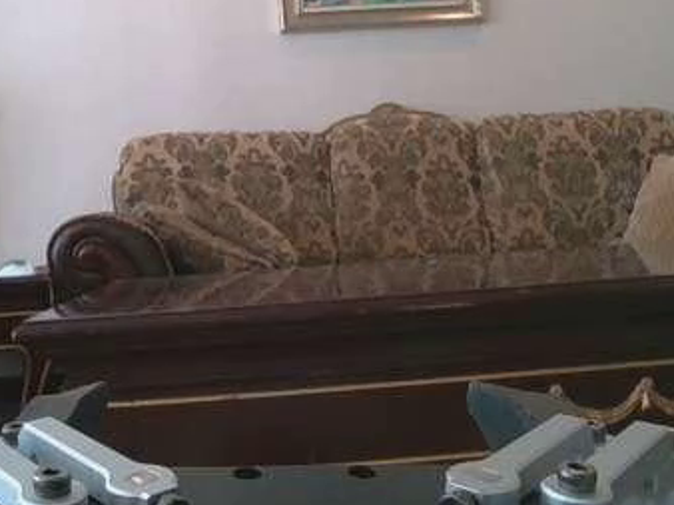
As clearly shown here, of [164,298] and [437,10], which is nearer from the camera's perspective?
[164,298]

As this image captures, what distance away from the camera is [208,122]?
9.704ft

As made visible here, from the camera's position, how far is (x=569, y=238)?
2.681 metres

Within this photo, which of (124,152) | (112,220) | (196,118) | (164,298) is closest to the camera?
(164,298)

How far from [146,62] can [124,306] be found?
2151 mm

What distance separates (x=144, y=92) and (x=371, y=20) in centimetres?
92.1

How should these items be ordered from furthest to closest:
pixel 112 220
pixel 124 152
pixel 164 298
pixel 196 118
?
pixel 196 118
pixel 124 152
pixel 112 220
pixel 164 298

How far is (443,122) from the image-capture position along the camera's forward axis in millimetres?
2868

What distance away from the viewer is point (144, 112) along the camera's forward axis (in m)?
2.925

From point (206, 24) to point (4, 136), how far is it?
0.879m

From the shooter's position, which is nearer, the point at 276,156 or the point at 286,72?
the point at 276,156

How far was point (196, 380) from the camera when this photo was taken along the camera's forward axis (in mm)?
901

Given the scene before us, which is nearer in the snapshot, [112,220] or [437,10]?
[112,220]

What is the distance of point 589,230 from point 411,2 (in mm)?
1103

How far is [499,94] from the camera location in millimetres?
3128

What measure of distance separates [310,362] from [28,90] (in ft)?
7.766

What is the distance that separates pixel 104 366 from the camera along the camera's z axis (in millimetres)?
879

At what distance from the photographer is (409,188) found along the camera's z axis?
2760 mm

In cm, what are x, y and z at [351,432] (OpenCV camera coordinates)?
(1.5, 20.9, 93.4)

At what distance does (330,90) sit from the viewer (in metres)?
3.032

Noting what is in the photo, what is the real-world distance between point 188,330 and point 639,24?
2870 mm

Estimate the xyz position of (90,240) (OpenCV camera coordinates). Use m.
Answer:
(-0.655, -0.031, 2.037)

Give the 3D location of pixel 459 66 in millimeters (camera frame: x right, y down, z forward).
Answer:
(471, -723, 3104)
